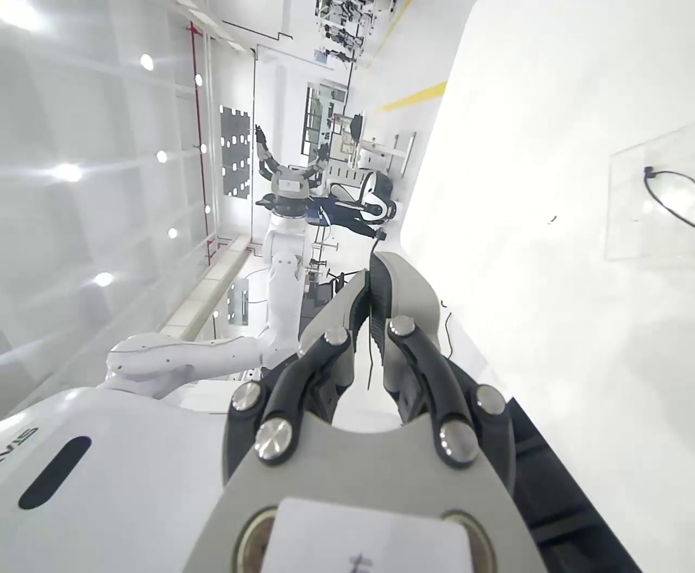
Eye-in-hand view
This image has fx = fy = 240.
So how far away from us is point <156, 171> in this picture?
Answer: About 5.335 m.
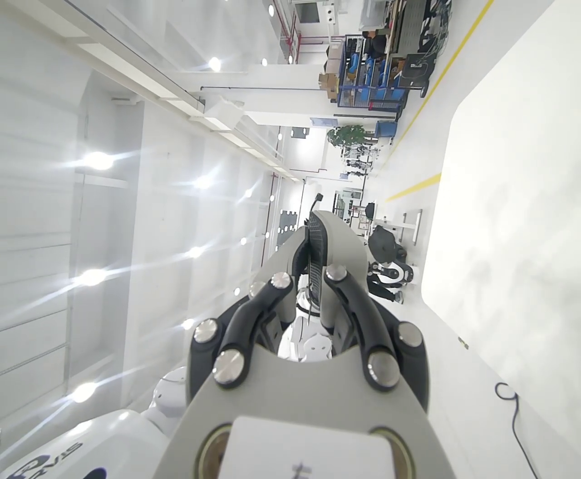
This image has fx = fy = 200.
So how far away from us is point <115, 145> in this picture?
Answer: About 4.229 m.
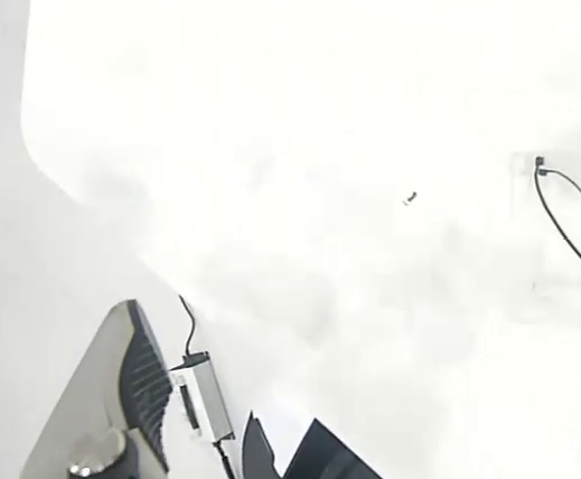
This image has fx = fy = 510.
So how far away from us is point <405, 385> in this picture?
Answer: About 0.358 m.
